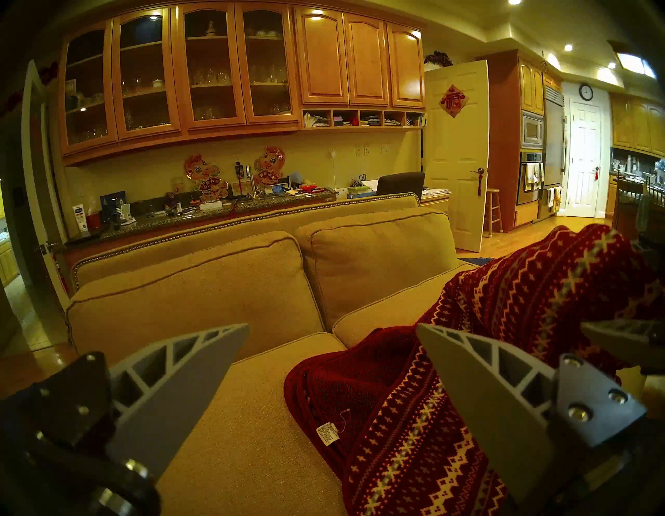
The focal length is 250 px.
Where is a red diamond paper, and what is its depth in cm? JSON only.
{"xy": [453, 101], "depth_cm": 240.2}
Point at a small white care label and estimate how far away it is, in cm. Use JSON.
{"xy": [326, 430], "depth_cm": 35.9}
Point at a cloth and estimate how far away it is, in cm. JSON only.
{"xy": [405, 456], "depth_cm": 31.2}
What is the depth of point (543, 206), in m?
3.48
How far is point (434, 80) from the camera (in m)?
2.47
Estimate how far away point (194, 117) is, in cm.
157.2
